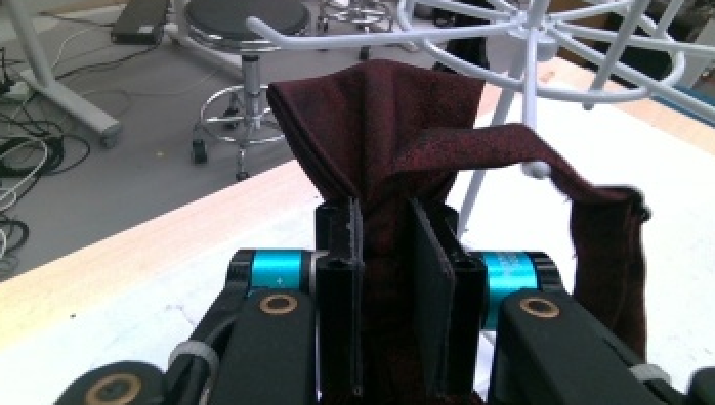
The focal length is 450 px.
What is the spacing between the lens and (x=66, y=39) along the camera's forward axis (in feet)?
6.025

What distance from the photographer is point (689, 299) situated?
0.346m

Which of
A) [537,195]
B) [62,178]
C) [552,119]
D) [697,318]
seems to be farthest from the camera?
[62,178]

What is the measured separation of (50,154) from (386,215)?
5.035ft

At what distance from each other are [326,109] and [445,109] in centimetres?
2.8

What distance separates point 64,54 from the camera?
1.755 m

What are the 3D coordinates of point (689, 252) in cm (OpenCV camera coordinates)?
(28.0, 4.3, 38.3)

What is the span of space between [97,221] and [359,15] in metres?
1.530

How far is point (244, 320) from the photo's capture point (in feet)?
0.216

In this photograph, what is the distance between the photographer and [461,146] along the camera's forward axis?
9.4 cm

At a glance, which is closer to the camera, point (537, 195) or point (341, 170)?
point (341, 170)

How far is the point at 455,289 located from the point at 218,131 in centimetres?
145.0

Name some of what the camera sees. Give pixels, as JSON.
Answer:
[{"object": "dark red fabric band", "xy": [388, 144]}, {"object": "white wire rack", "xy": [531, 39]}]

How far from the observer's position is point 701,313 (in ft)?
1.103

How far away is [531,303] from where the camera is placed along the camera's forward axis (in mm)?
72

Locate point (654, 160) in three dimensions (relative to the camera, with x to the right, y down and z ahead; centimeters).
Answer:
(31.3, -4.4, 47.9)

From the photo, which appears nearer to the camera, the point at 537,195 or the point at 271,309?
the point at 271,309

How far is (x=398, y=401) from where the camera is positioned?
0.280ft
